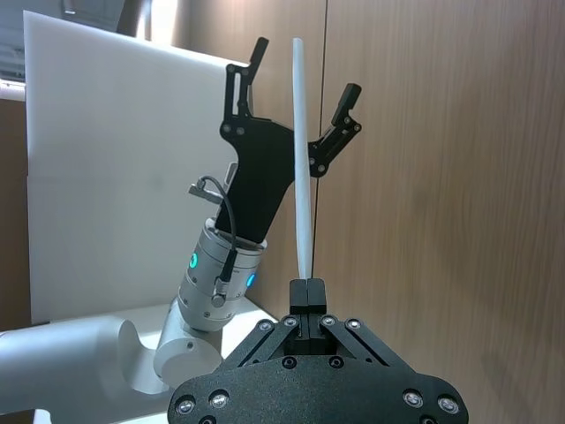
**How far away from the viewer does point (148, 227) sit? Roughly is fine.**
Close to 937 millimetres.

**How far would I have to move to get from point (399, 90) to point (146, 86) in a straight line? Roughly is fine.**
648 millimetres or so.

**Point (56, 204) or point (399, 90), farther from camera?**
Point (56, 204) is the farther one.

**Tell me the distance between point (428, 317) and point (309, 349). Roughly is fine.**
Around 437 millimetres, point to point.

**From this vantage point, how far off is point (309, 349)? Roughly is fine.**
Roughly 145 millimetres.

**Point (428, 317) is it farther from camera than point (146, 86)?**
No

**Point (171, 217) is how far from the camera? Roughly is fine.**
Maybe 964 millimetres.

